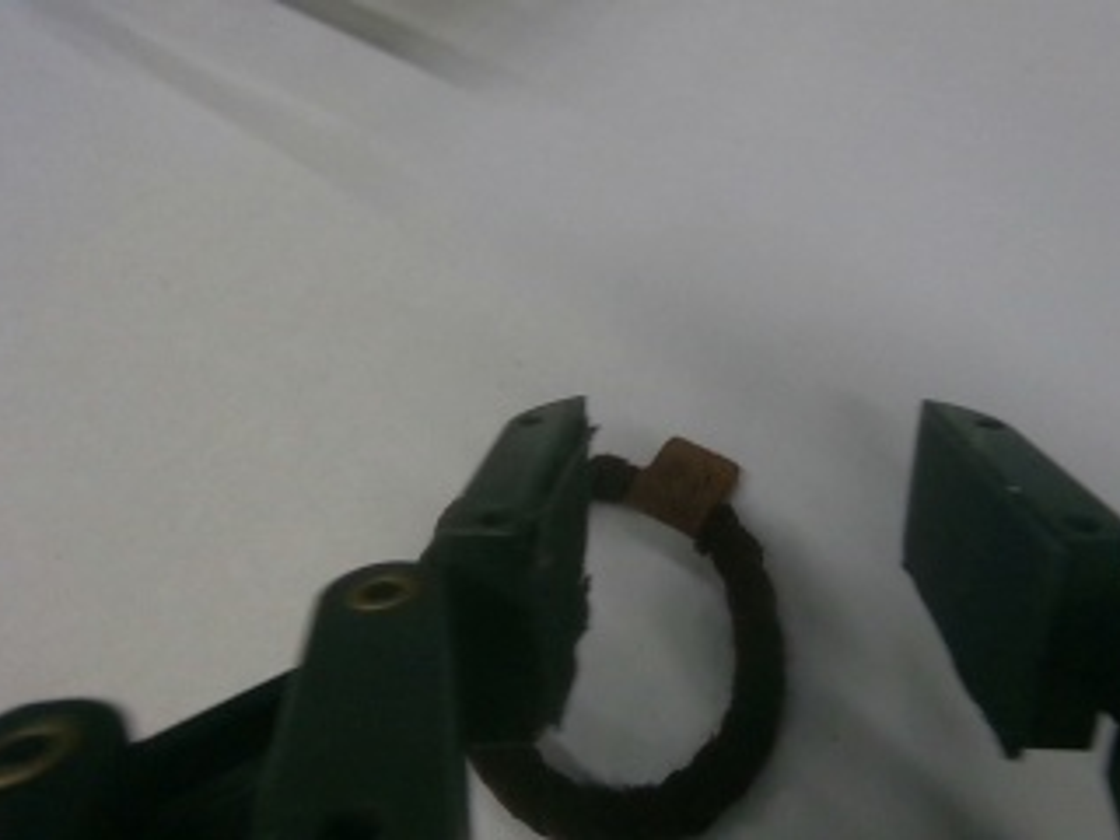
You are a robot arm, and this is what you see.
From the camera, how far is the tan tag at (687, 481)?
13.5 centimeters

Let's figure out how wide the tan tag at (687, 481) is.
1.4 centimeters

